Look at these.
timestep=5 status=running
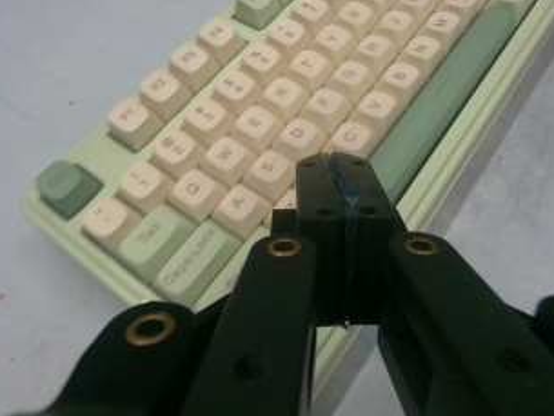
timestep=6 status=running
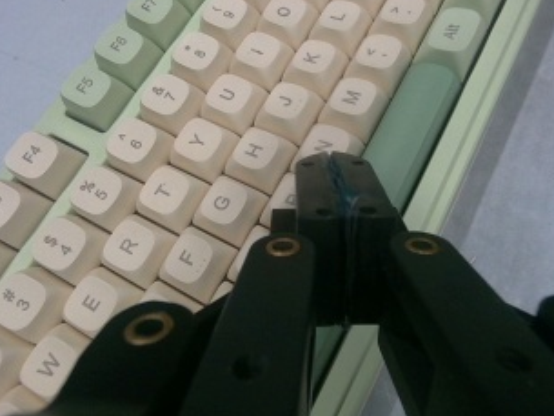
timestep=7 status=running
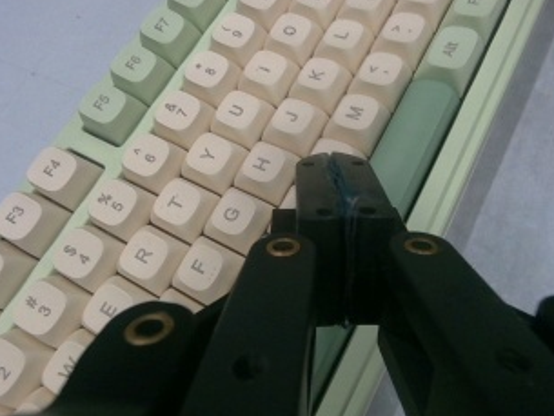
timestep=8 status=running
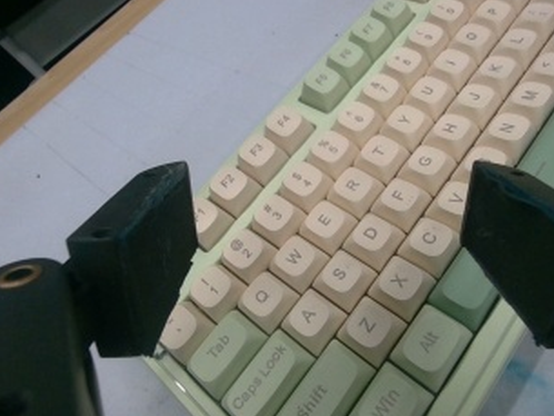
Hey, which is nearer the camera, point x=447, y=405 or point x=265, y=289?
Point x=447, y=405.
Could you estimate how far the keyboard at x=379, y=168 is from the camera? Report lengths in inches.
6.2 in.
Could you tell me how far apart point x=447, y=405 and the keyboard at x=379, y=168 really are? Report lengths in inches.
3.5 in.
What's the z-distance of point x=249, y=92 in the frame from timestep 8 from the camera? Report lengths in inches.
10.4 in.
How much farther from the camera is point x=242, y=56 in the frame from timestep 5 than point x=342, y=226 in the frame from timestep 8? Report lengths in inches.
1.5 in.
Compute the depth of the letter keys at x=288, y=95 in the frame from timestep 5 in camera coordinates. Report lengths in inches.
6.7 in.
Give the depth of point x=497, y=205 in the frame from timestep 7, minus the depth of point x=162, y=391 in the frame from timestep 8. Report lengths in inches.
-1.7 in.
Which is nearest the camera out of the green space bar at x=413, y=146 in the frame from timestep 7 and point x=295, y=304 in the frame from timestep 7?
Point x=295, y=304 in the frame from timestep 7.
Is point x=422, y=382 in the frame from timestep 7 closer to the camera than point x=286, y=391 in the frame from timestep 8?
Yes.
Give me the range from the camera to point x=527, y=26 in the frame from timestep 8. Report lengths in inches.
6.7 in.
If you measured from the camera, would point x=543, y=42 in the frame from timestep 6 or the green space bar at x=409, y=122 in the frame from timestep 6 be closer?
The green space bar at x=409, y=122 in the frame from timestep 6.
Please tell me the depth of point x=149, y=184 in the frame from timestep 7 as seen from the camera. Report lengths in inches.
5.3 in.
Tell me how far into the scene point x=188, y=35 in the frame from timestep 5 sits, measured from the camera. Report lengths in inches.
9.9 in.
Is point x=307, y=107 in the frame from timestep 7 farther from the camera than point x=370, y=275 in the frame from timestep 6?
Yes.
